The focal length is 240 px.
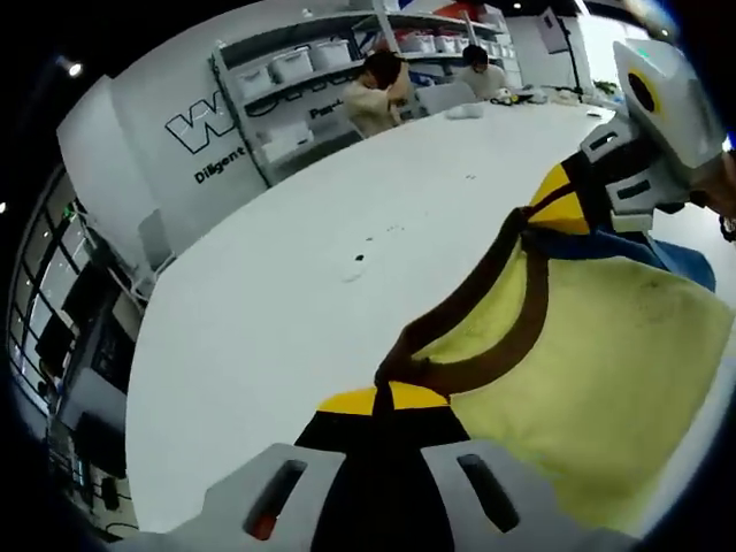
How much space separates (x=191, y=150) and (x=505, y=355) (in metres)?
2.516

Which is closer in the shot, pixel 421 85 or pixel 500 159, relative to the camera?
pixel 500 159

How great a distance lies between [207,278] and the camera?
391mm

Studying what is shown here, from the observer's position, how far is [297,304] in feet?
0.833

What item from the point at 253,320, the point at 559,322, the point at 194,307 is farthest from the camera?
the point at 194,307

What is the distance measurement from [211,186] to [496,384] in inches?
96.75

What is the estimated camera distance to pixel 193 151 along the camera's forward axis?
154.3cm

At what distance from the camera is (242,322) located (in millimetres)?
262

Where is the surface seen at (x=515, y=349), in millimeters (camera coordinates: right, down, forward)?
(96, 49, 139)

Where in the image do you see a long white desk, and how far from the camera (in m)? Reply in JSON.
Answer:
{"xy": [311, 265], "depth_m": 0.300}

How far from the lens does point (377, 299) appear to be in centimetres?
22.4

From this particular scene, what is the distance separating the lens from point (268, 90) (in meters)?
1.239

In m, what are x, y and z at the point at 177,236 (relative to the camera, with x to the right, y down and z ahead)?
(-1.828, -0.369, 1.717)

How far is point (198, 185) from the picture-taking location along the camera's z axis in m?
1.705

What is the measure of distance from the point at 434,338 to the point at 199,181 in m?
2.428

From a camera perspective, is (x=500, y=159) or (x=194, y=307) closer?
(x=194, y=307)

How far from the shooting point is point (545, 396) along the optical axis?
0.346 feet

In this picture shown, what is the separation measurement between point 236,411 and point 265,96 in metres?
1.891

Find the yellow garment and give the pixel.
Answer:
(587,391)
